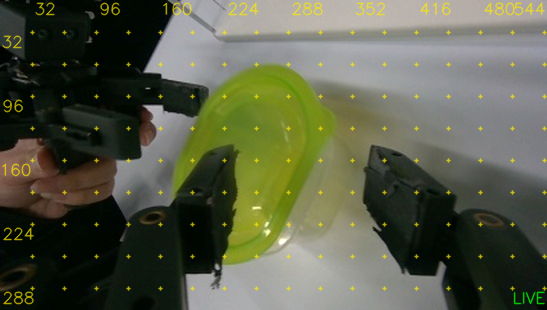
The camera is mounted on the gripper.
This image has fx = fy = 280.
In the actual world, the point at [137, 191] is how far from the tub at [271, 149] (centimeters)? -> 28.1 centimeters
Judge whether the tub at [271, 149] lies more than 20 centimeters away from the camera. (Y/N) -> N
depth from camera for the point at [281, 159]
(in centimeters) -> 13.0 centimeters
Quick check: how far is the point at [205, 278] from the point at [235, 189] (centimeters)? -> 14.3 centimeters
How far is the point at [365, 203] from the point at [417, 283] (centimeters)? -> 4.7 centimeters
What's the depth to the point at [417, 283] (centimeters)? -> 12.6 centimeters
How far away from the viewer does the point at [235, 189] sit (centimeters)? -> 10.8 centimeters
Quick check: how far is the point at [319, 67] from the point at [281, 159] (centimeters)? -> 11.0 centimeters
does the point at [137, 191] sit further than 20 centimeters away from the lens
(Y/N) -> Y
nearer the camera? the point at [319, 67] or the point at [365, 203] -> The point at [365, 203]
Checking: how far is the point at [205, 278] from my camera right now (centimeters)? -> 21.8 centimeters
